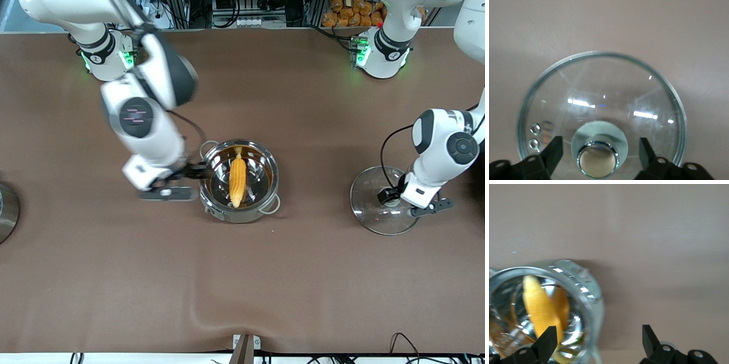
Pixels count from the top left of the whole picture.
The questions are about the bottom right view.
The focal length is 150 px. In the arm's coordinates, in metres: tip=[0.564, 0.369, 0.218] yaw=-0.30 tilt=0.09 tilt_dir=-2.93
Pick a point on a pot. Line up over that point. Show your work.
Pot: pixel (584, 292)
Going straight down, the gripper lands at: (611, 284)
Offset right in the picture ≈ -0.039 m
Offset up in the picture ≈ 0.013 m, ignoring height (the point only appears below the landing spot because of the viewpoint)
Picture right, in the arm's axes = (cos(yaw), sin(yaw)) = (cos(-0.30), sin(-0.30)) = (0.955, -0.296)
Picture up, in the arm's axes = (-sin(yaw), cos(yaw)) = (0.296, 0.955)
Move = offset right · picture right + offset up · picture up = -0.039 · (0.955, -0.296) + 0.013 · (0.296, 0.955) = (-0.033, 0.024) m
New position = tip + move = (0.564, 0.369) + (-0.033, 0.024) = (0.531, 0.393) m
Distance to move = √((-0.033)² + 0.024²) = 0.041 m
Lined up already (within 0.02 m)? 0.041 ≥ 0.02, so no
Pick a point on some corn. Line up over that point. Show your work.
Corn: pixel (538, 304)
Going straight down, the gripper lands at: (611, 284)
Offset right in the picture ≈ -0.122 m
Offset up in the picture ≈ -0.006 m
Picture right, in the arm's axes = (cos(yaw), sin(yaw)) = (cos(-0.30), sin(-0.30)) = (0.955, -0.296)
Picture up, in the arm's axes = (-sin(yaw), cos(yaw)) = (0.296, 0.955)
Move = offset right · picture right + offset up · picture up = -0.122 · (0.955, -0.296) + (-0.006) · (0.296, 0.955) = (-0.118, 0.030) m
New position = tip + move = (0.564, 0.369) + (-0.118, 0.030) = (0.446, 0.399) m
Distance to move = √((-0.118)² + 0.030²) = 0.122 m
Lined up already (within 0.02 m)? 0.122 ≥ 0.02, so no
